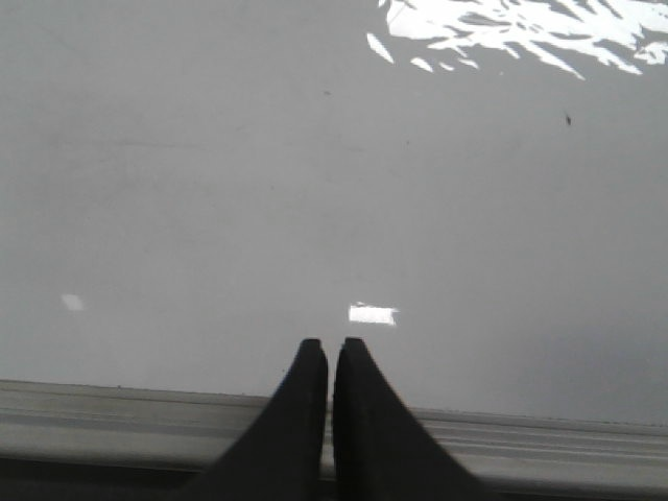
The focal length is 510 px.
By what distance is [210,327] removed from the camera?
0.512 feet

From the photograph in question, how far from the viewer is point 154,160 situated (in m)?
0.16

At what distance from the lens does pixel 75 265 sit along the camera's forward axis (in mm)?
158

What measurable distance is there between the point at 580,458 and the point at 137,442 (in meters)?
0.13

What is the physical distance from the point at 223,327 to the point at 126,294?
3.1 cm

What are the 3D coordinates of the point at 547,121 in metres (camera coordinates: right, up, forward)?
(0.068, 0.035, 0.166)

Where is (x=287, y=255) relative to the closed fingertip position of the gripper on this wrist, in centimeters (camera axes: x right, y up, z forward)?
(-1.4, 2.5, 4.2)

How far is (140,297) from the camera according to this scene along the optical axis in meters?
0.16

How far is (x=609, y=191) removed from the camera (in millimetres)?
163

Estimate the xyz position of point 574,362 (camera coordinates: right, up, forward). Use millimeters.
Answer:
(73, -40, 157)

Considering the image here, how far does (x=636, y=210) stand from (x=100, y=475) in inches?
6.78

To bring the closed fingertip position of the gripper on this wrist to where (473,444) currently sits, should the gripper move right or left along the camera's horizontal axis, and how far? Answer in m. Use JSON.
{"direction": "right", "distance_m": 0.042}

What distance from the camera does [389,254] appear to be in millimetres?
159

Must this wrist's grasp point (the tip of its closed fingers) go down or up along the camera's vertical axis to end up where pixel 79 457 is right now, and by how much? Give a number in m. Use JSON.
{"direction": "down", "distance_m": 0.027}

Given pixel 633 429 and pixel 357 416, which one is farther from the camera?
pixel 633 429

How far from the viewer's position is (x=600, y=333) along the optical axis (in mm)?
158

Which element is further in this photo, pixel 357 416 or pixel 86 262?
pixel 86 262

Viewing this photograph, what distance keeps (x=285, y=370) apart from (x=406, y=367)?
0.04 m

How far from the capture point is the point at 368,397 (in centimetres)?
8.7

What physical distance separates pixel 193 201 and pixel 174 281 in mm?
25

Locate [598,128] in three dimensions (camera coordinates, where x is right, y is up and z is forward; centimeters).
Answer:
(8.4, 3.2, 16.5)

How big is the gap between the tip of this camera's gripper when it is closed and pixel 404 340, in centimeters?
4.6

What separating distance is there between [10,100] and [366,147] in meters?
0.11

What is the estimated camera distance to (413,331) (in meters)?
0.16

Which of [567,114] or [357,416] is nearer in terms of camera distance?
[357,416]
